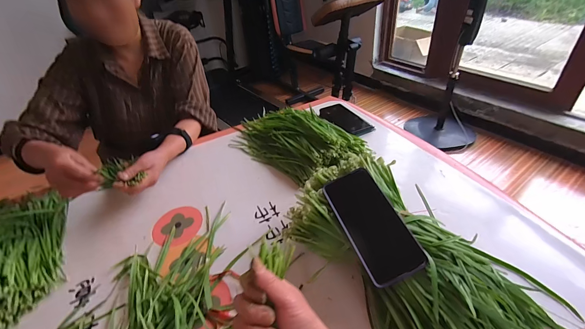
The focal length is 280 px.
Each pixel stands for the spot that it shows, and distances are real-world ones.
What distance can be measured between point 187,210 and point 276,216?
0.623ft

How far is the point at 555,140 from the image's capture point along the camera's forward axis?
1630 mm

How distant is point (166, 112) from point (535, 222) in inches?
35.15

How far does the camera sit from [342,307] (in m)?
0.40

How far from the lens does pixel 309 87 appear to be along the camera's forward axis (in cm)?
252.9

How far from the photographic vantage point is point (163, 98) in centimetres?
82.2

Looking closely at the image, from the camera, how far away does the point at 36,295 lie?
44.9cm

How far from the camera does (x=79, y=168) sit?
0.51 m

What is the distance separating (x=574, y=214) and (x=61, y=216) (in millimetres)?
1874

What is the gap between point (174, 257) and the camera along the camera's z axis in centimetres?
49.6

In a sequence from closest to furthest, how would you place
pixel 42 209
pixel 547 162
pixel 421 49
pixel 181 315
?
pixel 181 315, pixel 42 209, pixel 547 162, pixel 421 49

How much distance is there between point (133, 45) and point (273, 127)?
1.487 ft

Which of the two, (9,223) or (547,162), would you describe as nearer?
(9,223)

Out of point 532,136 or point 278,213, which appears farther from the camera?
point 532,136

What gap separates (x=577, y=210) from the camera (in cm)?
128.0

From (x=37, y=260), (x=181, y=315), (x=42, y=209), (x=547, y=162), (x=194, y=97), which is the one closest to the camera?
(x=181, y=315)

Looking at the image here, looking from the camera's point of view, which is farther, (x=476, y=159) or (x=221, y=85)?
(x=221, y=85)

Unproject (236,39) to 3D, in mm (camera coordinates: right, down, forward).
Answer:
(-505, -1125, 2551)

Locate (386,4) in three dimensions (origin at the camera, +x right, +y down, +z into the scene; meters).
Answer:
(0.743, -1.261, 2.234)

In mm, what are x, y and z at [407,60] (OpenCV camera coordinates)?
(974, -881, 2407)

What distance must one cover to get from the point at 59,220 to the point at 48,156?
0.14 m

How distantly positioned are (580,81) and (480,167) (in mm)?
647

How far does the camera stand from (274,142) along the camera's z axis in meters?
0.71
